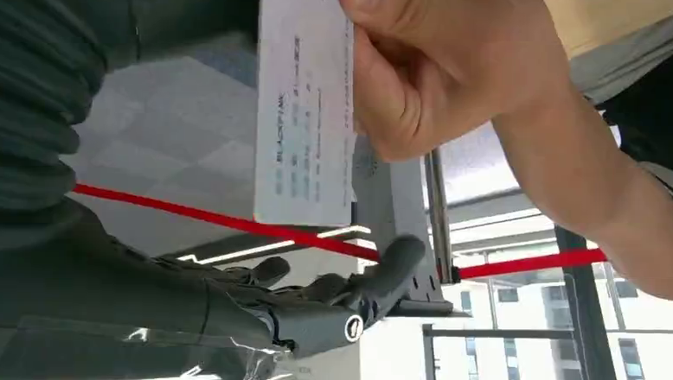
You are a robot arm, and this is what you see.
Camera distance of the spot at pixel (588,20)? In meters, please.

0.40

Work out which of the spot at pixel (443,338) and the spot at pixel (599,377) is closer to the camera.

spot at pixel (599,377)

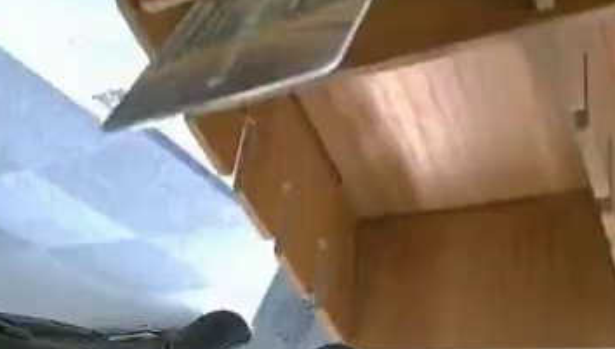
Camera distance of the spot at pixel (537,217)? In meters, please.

0.24

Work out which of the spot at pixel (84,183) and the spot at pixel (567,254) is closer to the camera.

spot at pixel (567,254)

